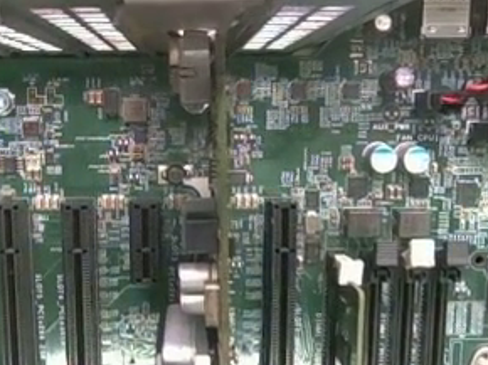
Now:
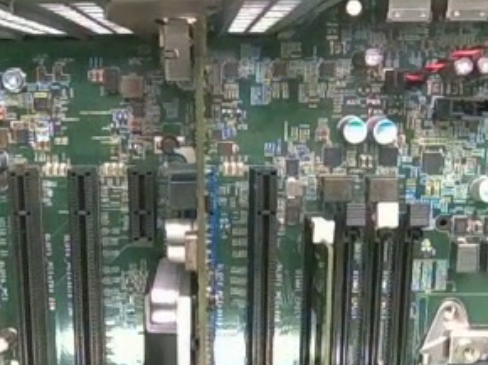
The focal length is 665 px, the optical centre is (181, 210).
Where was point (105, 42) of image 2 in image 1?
[104, 60]
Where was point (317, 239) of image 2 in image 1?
[343, 281]
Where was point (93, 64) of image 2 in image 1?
[90, 85]
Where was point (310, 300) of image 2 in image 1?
[334, 348]
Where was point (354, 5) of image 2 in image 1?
[383, 20]
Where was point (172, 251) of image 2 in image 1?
[186, 299]
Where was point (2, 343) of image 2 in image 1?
out of view
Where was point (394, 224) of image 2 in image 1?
[429, 263]
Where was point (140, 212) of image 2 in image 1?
[143, 250]
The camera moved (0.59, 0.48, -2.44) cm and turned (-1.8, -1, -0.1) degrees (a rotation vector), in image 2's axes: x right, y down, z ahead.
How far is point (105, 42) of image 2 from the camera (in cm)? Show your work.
Same point in image 1: (104, 60)
Lens distortion: small
With the camera's turn undone = (104, 60) rotated by (1.8, 1, 0.1) degrees = (115, 38)
Disparity in x = 115 - 105 = 10 px
Pixels from centre = 115 - 181 = -66 px
Depth = (focal length · move right - pixels from centre · move ahead) / disparity = (665 · 0.59 - (-66) · (-2.44)) / 10 = (392.35 - 161.04) / 10 = 231.31 / 10 = 23.1 cm
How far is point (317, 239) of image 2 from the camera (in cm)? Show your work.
Same point in image 1: (343, 281)
Lens distortion: small
With the camera's turn undone = (343, 281) rotated by (1.8, 1, 0.1) degrees = (355, 260)
Disparity in x = 355 - 317 = 38 px
Pixels from centre = 355 - 181 = 174 px
Depth = (focal length · move right - pixels from centre · move ahead) / disparity = (665 · 0.59 - 174 · (-2.44)) / 38 = (392.35 - (-424.56)) / 38 = 816.91 / 38 = 21.5 cm
